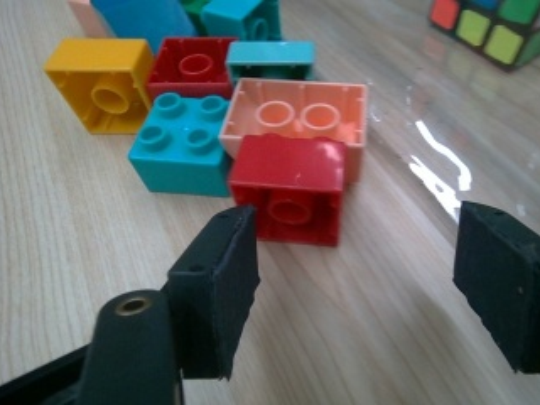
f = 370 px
Q: If this photo were rotated a quarter turn anticlockwise, which part would the teal block @ (181, 144) end up in, top or bottom?
A: bottom
Q: To slide the red block @ (291, 191) toward the teal block @ (181, 144), which way do I push it, left or right, from the camera's view?
A: left
Q: Slicing the image top to bottom at a point between the yellow block @ (103, 81) and the red block @ (291, 191), would the red block @ (291, 191) be in the left or right half?
A: right
